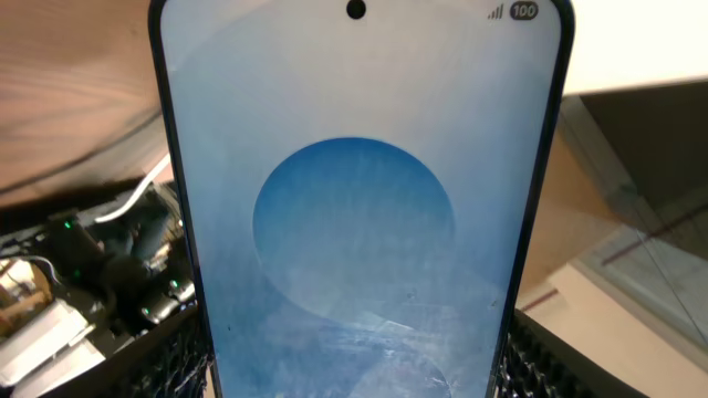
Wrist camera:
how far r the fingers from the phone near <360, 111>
5.7 centimeters
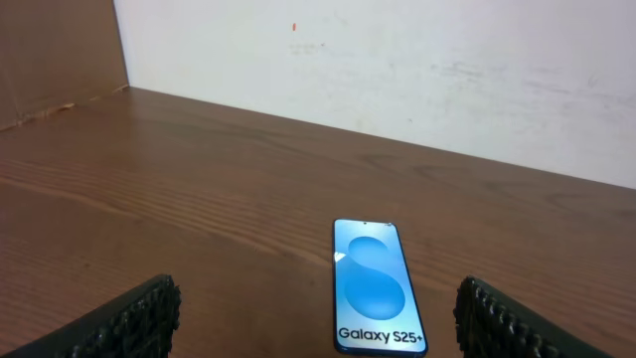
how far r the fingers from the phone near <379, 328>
19.5 centimeters
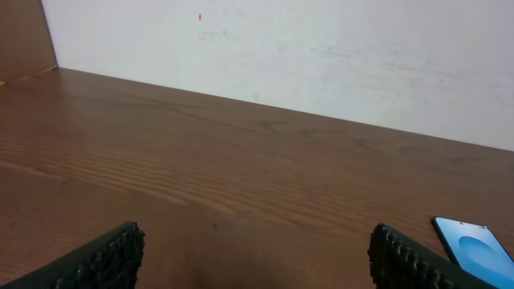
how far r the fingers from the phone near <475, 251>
35.7 centimeters
